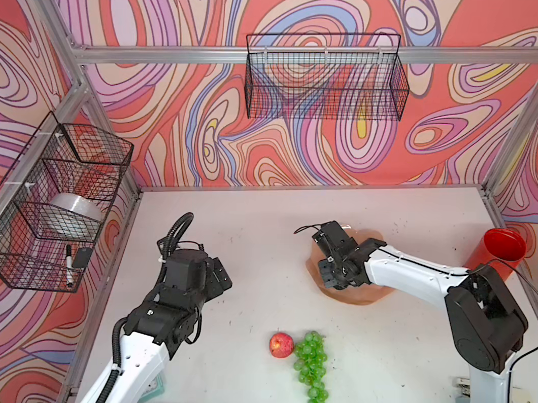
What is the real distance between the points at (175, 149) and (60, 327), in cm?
58.0
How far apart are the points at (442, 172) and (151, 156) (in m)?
0.952
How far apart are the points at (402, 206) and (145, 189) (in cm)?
85.6
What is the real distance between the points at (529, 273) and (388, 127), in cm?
59.6
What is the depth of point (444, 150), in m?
1.182
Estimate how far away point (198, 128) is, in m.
1.108
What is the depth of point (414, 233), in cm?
112.4
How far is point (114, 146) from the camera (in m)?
0.875
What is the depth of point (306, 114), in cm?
109.2
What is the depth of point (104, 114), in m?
1.036
